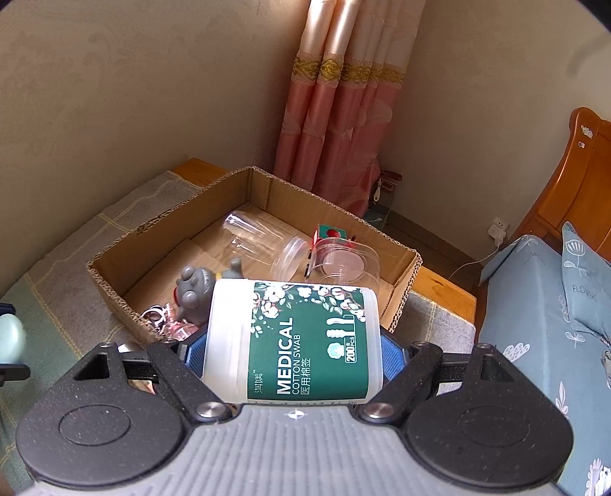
Please compute the straight-line distance between the open cardboard box at (126, 244) and the white cotton swab jar at (294, 340). (in metres)
0.218 m

Say the depth of the white cotton swab jar at (294, 340). (in metres)
0.112 m

Give the range difference of the spot at pixel (366, 29) relative to the open cardboard box at (126, 244). (in metres)
0.233 m

What distance is there between the spot at pixel (258, 293) and the pink curtain at (336, 126) (metres)?
0.660 m

